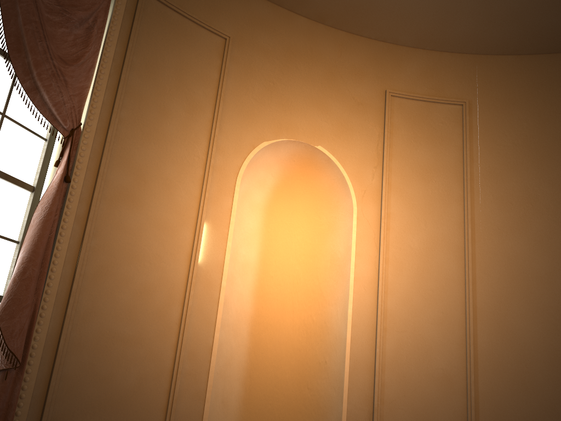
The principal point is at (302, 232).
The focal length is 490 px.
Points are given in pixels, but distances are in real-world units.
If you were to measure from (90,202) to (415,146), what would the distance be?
2.50 m

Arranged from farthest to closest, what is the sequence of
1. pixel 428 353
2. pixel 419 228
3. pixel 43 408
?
pixel 419 228
pixel 428 353
pixel 43 408

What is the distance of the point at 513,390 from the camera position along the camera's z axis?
3.39 meters

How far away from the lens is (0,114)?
2557 mm

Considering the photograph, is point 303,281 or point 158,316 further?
point 303,281

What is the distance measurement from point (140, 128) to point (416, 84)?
2347mm

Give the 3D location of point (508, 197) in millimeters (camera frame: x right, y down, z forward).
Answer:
(1616, -278, 3827)

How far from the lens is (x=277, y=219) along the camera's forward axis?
3942 mm

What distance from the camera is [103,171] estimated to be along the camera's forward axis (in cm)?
278

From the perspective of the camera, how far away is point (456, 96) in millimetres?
4120

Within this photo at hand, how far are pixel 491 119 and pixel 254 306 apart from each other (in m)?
2.48

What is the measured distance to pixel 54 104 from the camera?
8.53 ft

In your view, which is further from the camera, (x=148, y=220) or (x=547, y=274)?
(x=547, y=274)

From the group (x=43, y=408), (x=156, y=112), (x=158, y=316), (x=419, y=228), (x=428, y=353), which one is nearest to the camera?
(x=43, y=408)

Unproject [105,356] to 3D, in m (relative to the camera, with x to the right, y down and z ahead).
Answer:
(-1.07, 0.67, 2.64)

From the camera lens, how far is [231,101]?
3474 mm

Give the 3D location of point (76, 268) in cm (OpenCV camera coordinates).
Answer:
(-120, 19, 259)

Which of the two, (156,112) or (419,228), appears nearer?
(156,112)

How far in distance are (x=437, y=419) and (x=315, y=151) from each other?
212cm

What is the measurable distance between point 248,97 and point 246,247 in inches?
44.0

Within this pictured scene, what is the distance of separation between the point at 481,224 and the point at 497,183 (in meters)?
0.37

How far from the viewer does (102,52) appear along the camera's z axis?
114 inches

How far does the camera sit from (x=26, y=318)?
2308 millimetres
